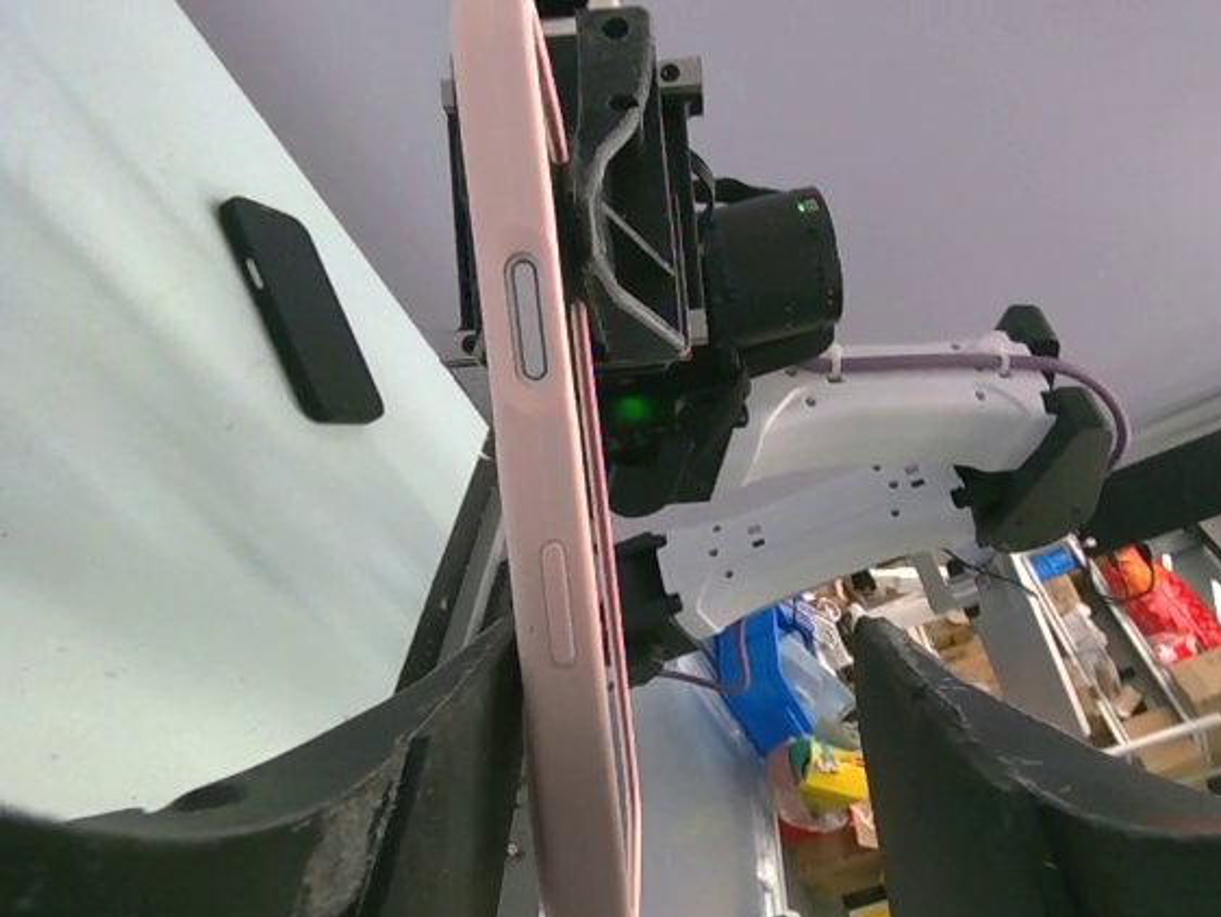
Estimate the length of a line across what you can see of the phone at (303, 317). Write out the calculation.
Real size ≈ 15.6 cm
Edges: (253, 201), (348, 422)
Apparent size = sqrt((348 - 253)^2 + (422 - 201)^2) = 241 px
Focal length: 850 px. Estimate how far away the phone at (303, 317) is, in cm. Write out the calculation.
Distance = focal length * real size / apparent size = 850 * 15.6 / 241 = 55.0 cm
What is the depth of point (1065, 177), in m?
0.744
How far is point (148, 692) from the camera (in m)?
0.349
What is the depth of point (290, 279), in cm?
54.6
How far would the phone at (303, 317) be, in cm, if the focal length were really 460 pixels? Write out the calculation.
Distance = focal length * real size / apparent size = 460 * 15.6 / 241 = 29.8 cm
